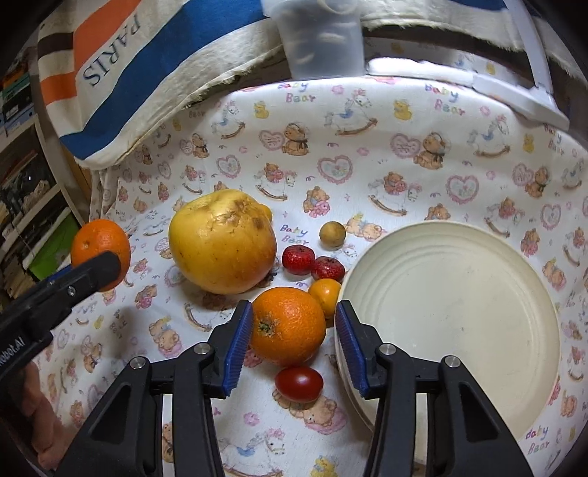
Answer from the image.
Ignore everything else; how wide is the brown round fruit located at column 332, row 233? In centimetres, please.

2.5

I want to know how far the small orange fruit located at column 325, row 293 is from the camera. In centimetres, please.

14.8

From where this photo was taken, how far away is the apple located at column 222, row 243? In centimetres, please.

14.6

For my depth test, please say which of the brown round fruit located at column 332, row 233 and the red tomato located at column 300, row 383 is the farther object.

brown round fruit

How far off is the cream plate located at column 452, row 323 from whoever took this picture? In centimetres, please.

12.9

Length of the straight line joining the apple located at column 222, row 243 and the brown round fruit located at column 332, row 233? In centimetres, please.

9.9

